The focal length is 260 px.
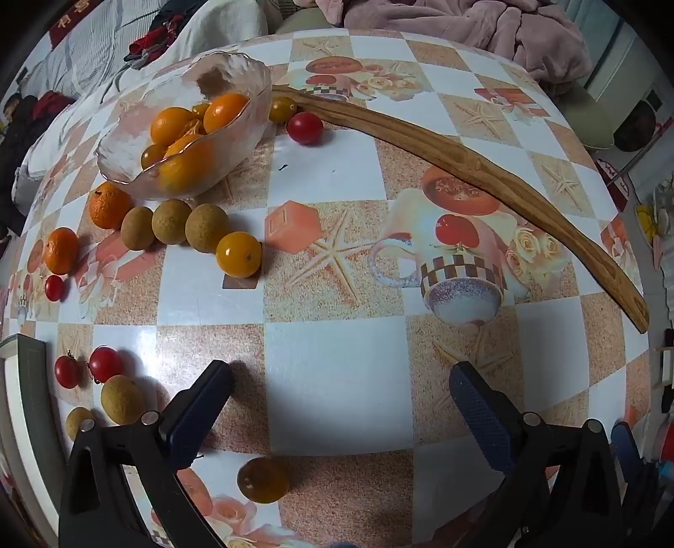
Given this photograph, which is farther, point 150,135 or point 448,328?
point 150,135

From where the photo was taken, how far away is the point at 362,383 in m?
0.109

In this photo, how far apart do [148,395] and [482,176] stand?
0.756 ft

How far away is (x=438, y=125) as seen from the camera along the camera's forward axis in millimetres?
156

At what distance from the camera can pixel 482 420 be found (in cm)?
7.3

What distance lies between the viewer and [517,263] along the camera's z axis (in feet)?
0.408

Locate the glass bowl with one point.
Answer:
(185, 139)

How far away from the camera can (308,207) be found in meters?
0.134

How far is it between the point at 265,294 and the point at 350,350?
1.88 inches

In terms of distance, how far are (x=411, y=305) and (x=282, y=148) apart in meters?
0.124

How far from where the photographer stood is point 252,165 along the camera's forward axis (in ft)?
0.470

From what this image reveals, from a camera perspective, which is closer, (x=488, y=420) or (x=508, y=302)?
(x=488, y=420)

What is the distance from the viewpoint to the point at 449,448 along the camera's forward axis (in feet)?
0.324

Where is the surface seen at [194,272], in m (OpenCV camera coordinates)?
(-0.078, -0.008, 0.124)

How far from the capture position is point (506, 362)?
10.9 cm

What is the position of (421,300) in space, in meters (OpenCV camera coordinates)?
(0.039, 0.006, 0.119)

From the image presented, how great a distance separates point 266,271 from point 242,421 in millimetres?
74

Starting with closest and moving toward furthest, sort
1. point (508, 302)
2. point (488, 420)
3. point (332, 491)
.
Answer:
point (488, 420) → point (332, 491) → point (508, 302)
